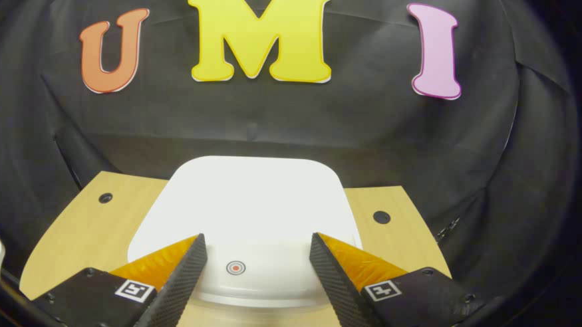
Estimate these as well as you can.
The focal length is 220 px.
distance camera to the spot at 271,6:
36.4 centimetres
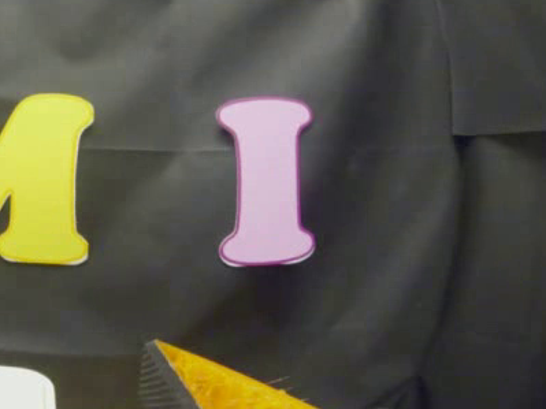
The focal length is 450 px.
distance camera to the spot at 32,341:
59.4 centimetres
